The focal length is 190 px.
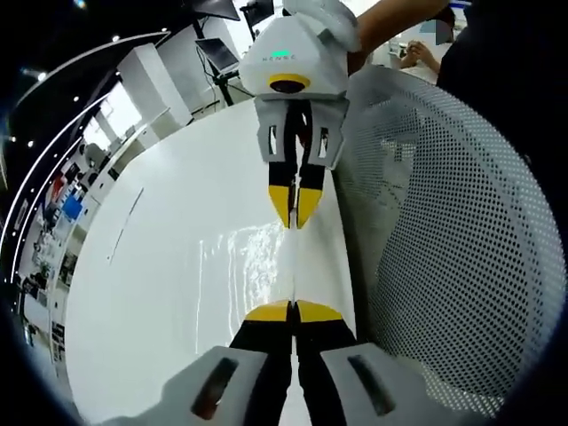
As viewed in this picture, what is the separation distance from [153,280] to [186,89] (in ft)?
17.071

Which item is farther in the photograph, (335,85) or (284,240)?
(284,240)

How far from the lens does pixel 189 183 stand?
0.396 metres

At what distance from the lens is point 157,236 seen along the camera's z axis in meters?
0.319

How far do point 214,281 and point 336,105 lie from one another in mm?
248

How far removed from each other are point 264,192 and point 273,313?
232 mm

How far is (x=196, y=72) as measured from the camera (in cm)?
319.2

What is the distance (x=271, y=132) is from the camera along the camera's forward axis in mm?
165

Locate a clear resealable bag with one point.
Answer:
[253,257]

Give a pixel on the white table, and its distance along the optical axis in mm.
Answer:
(151,266), 275 mm

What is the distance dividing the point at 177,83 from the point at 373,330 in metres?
5.521

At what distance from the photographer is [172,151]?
0.603 m

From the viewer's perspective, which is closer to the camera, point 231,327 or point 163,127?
point 231,327

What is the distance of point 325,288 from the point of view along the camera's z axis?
0.187 m

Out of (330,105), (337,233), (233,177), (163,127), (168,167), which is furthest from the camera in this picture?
(163,127)

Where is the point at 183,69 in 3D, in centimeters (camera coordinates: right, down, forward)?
(-262.4, -359.7, 304.0)

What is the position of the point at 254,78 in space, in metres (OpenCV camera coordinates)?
(-0.021, -0.083, 0.092)

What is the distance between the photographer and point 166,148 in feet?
2.179

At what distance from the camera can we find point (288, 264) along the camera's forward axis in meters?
0.217
